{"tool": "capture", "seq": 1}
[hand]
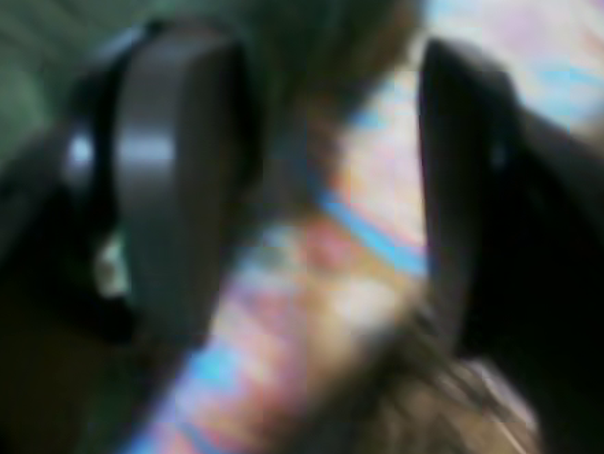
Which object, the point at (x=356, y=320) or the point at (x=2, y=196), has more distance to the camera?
the point at (x=356, y=320)

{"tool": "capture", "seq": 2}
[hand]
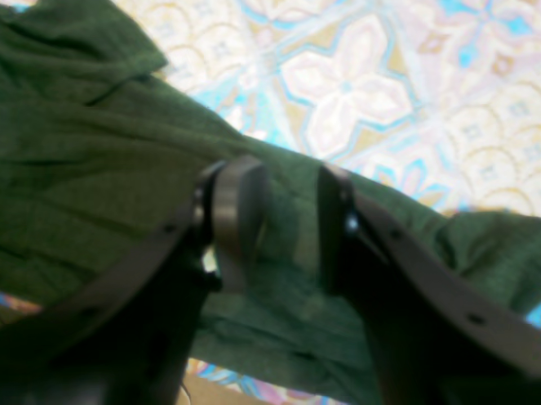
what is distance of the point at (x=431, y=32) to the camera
roughly 182 mm

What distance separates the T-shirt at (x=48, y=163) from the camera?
roughly 180 mm

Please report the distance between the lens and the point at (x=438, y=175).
roughly 191 mm

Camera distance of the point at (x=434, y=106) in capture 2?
roughly 187 mm

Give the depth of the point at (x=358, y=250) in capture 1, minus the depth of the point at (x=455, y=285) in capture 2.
130 mm

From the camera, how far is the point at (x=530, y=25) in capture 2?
roughly 179 mm

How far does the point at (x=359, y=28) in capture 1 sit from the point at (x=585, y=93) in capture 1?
roughly 52 mm

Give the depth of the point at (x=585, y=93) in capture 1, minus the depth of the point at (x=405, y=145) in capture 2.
-29 mm

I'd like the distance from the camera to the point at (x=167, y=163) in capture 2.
roughly 174 mm

